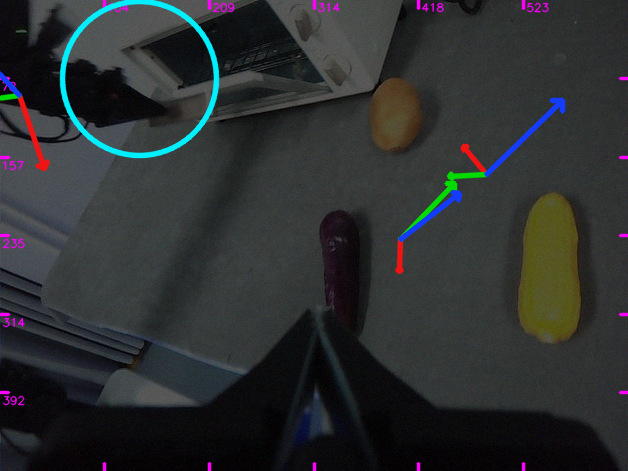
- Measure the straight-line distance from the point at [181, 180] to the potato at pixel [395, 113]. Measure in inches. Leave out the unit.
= 17.0
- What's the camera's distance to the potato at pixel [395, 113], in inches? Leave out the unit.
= 19.8
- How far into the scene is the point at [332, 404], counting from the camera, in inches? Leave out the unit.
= 4.0
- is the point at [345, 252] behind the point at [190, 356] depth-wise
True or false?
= false
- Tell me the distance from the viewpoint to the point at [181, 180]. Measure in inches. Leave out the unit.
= 30.5
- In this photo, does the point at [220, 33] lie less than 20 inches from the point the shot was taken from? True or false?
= false
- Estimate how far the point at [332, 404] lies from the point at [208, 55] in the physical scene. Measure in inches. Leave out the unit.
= 30.7
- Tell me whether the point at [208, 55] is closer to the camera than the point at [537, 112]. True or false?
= false
